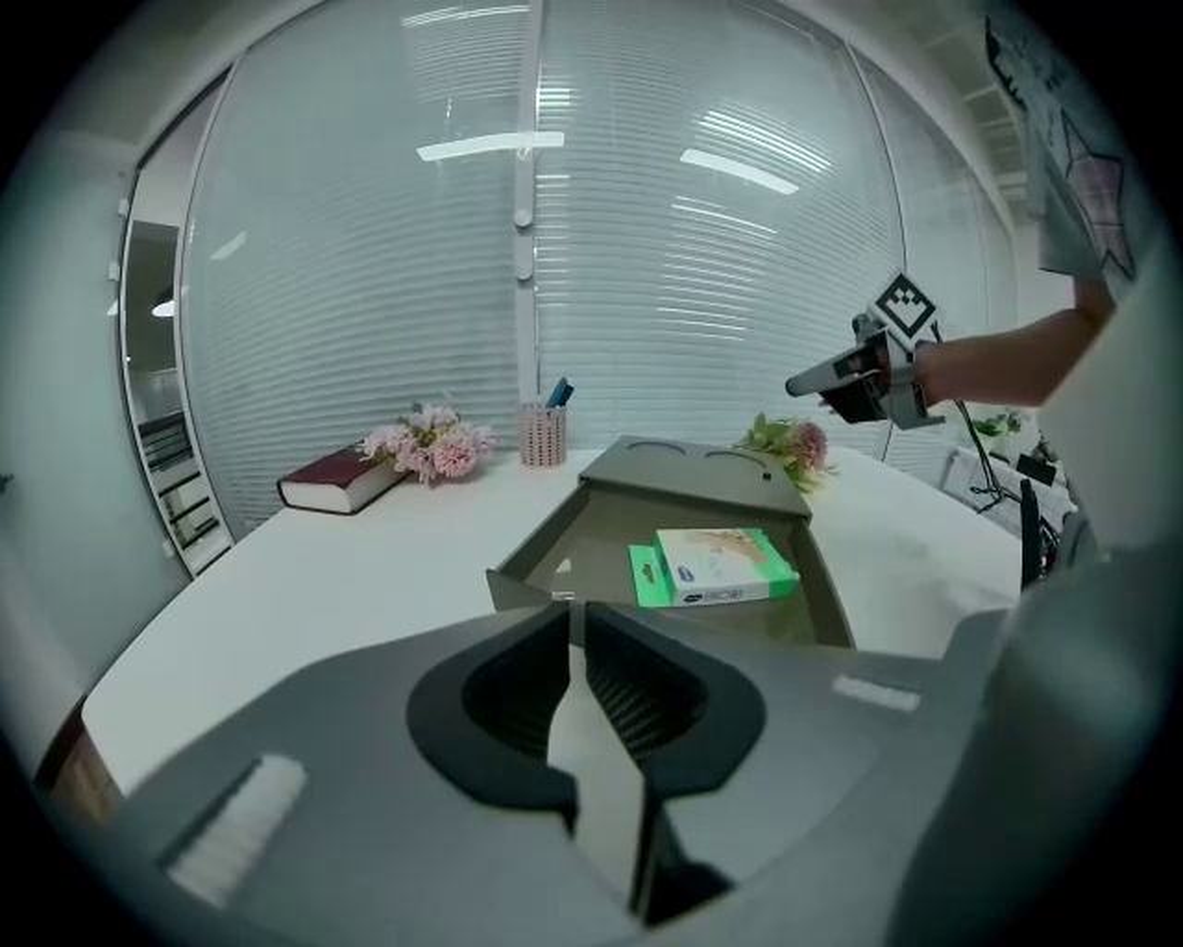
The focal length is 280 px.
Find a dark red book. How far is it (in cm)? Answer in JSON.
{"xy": [342, 481], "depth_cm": 26.9}
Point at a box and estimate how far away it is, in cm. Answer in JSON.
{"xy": [692, 566], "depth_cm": 19.3}
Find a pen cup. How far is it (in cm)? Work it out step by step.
Position in the image: (540, 426)
Edge pixels: (541, 407), (541, 465)
Span in the image = 465 − 407 = 58 px
Actual span ≈ 9.0 cm
Distance = focal length × actual span ÷ span in the image = 280 × 9.0 ÷ 58 = 43.4 cm
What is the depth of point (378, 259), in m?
0.38
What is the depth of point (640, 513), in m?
0.28
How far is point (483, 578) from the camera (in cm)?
21.5
